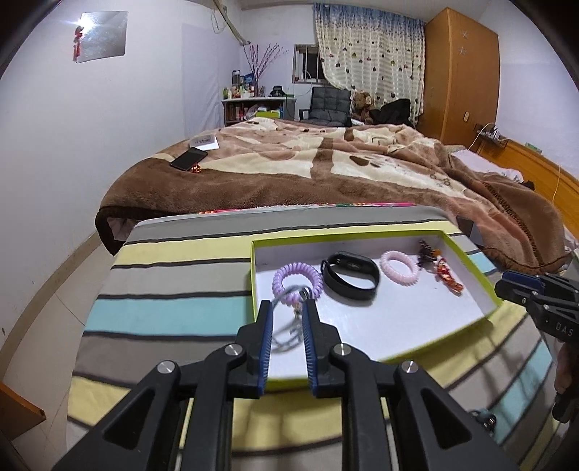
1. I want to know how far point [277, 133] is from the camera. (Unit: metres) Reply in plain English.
The camera sees point [277, 133] at a depth of 0.975 m.
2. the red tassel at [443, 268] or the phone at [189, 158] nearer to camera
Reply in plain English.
For the red tassel at [443, 268] versus the phone at [189, 158], closer to the camera is the red tassel.
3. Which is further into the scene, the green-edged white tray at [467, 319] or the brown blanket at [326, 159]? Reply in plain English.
Of the green-edged white tray at [467, 319] and the brown blanket at [326, 159], the one farther from the camera is the brown blanket.
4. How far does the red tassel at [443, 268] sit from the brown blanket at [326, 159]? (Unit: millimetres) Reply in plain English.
The brown blanket at [326, 159] and the red tassel at [443, 268] are 646 mm apart.
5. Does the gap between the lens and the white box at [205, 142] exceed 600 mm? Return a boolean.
true
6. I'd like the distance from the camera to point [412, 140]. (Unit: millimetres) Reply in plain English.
From the lens, point [412, 140] is about 1064 mm away.
